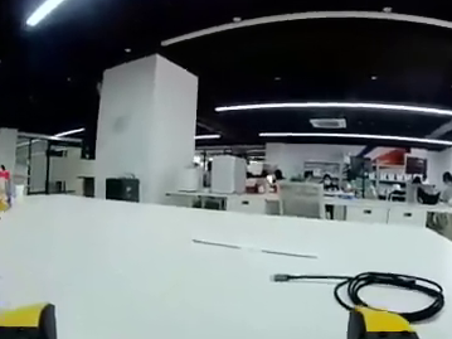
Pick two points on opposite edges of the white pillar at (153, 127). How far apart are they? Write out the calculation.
Physical size ≈ 146.6 cm
Edge pixels: (98, 125), (194, 130)
Size in the image = √((194 − 98)² + (130 − 125)²) = 96 px
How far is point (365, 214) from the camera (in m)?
2.099
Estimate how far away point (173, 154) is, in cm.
368.5
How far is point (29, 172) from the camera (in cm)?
551.1
